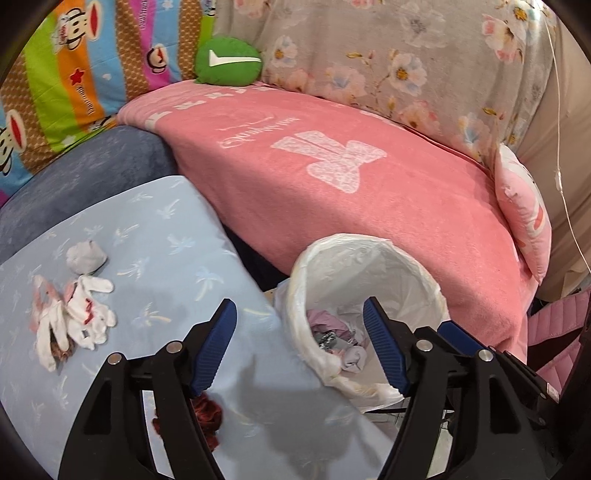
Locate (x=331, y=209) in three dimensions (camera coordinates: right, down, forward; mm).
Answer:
(52, -54, 378)

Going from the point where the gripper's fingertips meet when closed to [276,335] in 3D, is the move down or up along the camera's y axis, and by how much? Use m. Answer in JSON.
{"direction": "down", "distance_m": 0.073}

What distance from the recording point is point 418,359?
68 millimetres

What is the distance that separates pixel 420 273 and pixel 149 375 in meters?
0.369

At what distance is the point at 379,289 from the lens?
411mm

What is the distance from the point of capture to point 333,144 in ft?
1.686

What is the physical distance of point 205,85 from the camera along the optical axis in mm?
786

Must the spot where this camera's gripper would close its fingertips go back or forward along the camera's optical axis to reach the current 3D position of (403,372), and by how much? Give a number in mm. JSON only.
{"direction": "back", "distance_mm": 64}

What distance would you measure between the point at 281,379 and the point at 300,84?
112.5 centimetres

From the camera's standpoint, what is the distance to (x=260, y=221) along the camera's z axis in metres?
0.485

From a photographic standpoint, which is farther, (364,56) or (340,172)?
(364,56)

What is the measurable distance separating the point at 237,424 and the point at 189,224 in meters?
0.296

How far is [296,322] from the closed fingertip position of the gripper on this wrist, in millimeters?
123

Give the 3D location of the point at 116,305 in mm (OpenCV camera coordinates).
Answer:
(-246, 84, 220)

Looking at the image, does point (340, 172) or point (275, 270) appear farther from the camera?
point (275, 270)

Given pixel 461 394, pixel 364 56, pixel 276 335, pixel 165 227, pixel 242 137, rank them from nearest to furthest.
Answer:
pixel 461 394 < pixel 276 335 < pixel 165 227 < pixel 242 137 < pixel 364 56

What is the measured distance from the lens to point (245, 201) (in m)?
0.479

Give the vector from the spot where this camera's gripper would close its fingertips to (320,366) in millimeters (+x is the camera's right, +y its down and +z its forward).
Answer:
(21, 94, 79)

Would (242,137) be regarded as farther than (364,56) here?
No

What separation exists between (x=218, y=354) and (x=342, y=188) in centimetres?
35.6

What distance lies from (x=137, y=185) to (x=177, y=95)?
453 mm

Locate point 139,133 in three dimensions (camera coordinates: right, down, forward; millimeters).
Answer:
(-550, -371, 562)

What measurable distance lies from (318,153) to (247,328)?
0.380 m

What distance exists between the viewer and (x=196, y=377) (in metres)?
0.066

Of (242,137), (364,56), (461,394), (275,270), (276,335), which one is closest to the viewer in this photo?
(461,394)

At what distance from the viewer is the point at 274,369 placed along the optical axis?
0.219 m

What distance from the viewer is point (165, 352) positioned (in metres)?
0.069
